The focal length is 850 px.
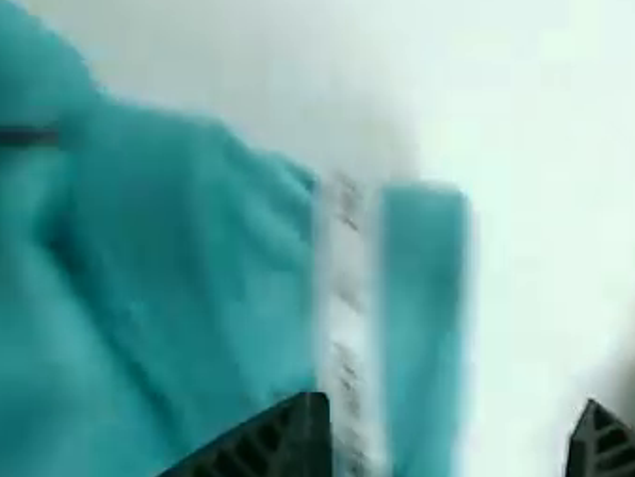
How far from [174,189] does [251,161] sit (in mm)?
15

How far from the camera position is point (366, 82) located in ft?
0.59

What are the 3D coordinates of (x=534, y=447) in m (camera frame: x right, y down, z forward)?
(0.048, 0.046, 0.182)

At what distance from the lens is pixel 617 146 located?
18.4 centimetres

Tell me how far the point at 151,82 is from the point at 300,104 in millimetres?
30

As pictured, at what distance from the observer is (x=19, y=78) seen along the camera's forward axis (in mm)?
165

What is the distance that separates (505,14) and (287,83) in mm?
49

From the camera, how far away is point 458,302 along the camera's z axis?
0.17 m

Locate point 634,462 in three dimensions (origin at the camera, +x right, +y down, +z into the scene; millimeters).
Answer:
(41, 29, 106)

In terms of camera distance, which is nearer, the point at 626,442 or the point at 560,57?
the point at 626,442

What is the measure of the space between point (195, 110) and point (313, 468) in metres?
0.08

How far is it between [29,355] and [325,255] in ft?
0.19

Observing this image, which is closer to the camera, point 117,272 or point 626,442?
point 626,442

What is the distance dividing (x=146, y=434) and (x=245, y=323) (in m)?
0.03

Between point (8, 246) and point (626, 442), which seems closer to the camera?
point (626, 442)

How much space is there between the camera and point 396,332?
0.548 ft

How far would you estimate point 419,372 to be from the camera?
0.17 metres

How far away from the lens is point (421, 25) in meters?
0.18

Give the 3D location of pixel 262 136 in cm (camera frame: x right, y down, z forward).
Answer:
(-1.1, -2.1, 17.7)

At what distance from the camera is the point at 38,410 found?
16.4cm

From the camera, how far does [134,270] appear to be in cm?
16.5
